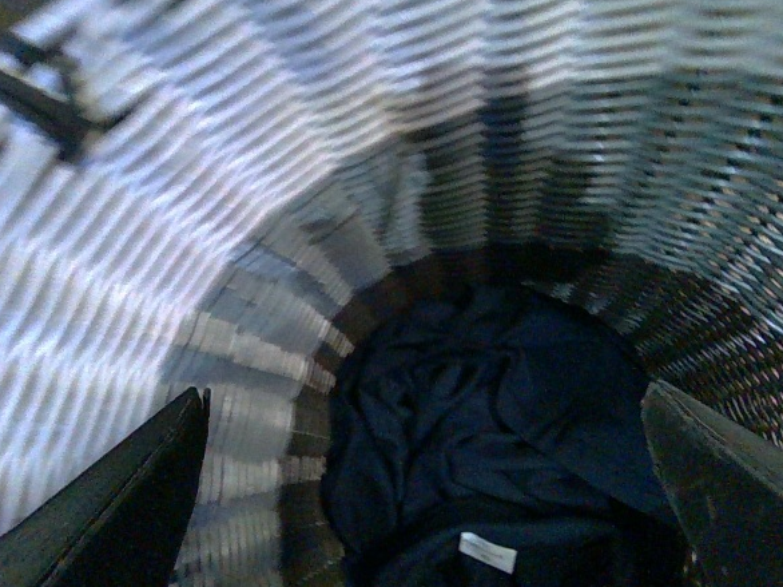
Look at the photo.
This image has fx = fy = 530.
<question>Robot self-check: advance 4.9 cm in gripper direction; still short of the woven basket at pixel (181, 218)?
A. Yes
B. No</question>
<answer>A</answer>
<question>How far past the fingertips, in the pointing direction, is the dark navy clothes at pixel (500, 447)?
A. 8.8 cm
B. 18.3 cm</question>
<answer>B</answer>
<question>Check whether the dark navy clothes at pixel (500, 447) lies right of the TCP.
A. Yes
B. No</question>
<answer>A</answer>
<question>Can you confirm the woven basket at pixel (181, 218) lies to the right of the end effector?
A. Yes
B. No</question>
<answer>B</answer>
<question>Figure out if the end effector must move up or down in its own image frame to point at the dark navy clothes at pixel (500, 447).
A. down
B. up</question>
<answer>A</answer>
